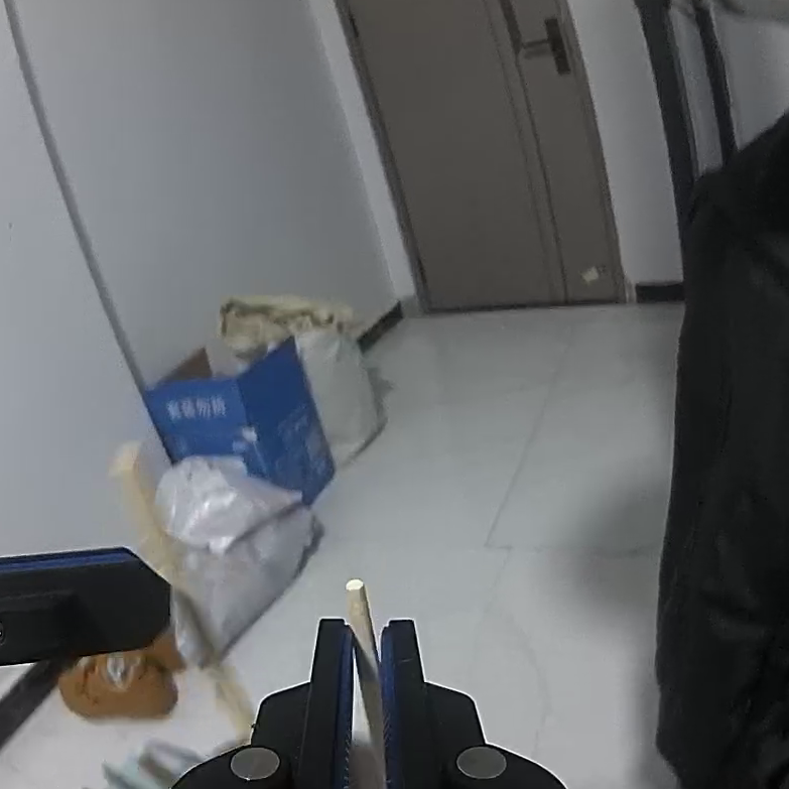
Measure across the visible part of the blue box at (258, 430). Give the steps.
Actual span ≈ 35.5 cm
Endpoints: (172, 458), (316, 412)
Span in the image = √((316 - 172)² + (458 - 412)²) = 151 px
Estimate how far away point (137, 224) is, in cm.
131.5
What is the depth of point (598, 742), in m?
0.750
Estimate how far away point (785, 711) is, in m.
0.274
